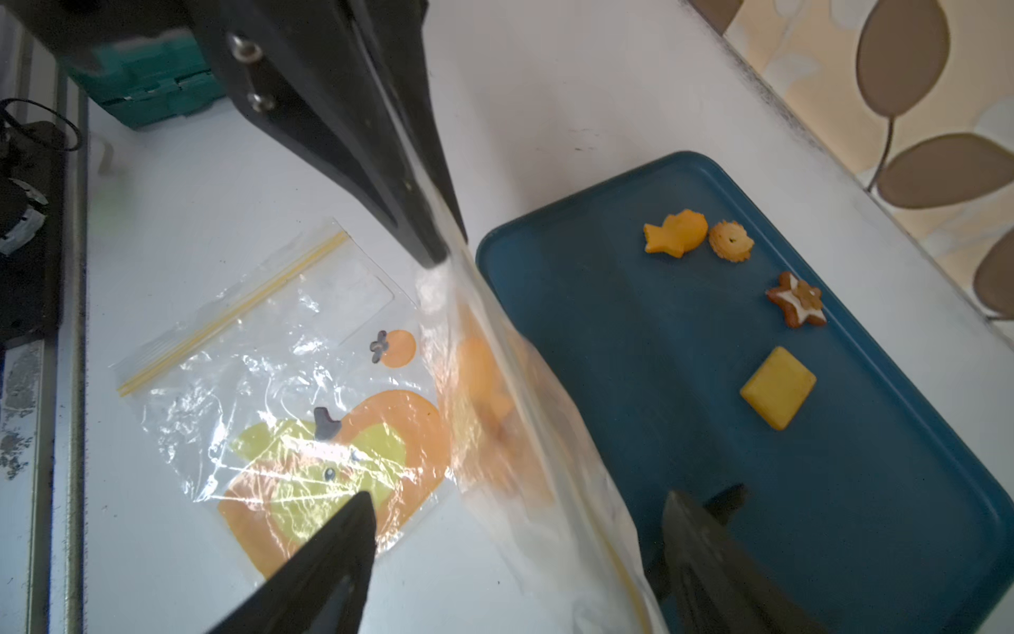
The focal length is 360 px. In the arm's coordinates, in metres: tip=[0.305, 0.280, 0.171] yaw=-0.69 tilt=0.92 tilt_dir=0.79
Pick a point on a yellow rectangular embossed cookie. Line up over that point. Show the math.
Yellow rectangular embossed cookie: at (776, 390)
Going straight down, the gripper lands at: (489, 502)
Error right in the image ~ 0.214 m
Error up in the image ~ 0.072 m
Image right, in the arm's axes = (cos(yaw), sin(yaw)) = (cos(-0.69), sin(-0.69)) = (0.771, -0.637)
Image up, in the arm's axes = (-sin(yaw), cos(yaw)) = (0.637, 0.771)
Move = error right * image right + error up * image up = 0.214 * (0.771, -0.637) + 0.072 * (0.637, 0.771) = (0.211, -0.081) m
Goal = tip + move = (0.305, 0.280) + (0.211, -0.081) = (0.516, 0.199) m
Distance to move = sqrt(0.211**2 + (-0.081)**2) = 0.226 m
Lined up before the move (within 0.02 m)? 0.226 >= 0.02, so no
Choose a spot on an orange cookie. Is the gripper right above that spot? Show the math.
Orange cookie: at (730, 241)
Going straight down, the gripper lands at: (489, 502)
Error right in the image ~ 0.212 m
Error up in the image ~ 0.199 m
Image right, in the arm's axes = (cos(yaw), sin(yaw)) = (cos(-0.69), sin(-0.69)) = (0.771, -0.637)
Image up, in the arm's axes = (-sin(yaw), cos(yaw)) = (0.637, 0.771)
Move = error right * image right + error up * image up = 0.212 * (0.771, -0.637) + 0.199 * (0.637, 0.771) = (0.290, 0.018) m
Goal = tip + move = (0.305, 0.280) + (0.290, 0.018) = (0.595, 0.298) m
Distance to move = sqrt(0.290**2 + 0.018**2) = 0.291 m
Lined up (within 0.02 m)? 0.291 >= 0.02, so no
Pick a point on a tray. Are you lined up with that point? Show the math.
Tray: at (874, 520)
Going straight down, the gripper lands at: (489, 502)
Error right in the image ~ 0.268 m
Error up in the image ~ -0.010 m
Image right, in the arm's axes = (cos(yaw), sin(yaw)) = (cos(-0.69), sin(-0.69)) = (0.771, -0.637)
Image up, in the arm's axes = (-sin(yaw), cos(yaw)) = (0.637, 0.771)
Move = error right * image right + error up * image up = 0.268 * (0.771, -0.637) + (-0.010) * (0.637, 0.771) = (0.200, -0.178) m
Goal = tip + move = (0.305, 0.280) + (0.200, -0.178) = (0.505, 0.102) m
Distance to move = sqrt(0.200**2 + (-0.178)**2) = 0.268 m
Lined up (within 0.02 m)? 0.268 >= 0.02, so no
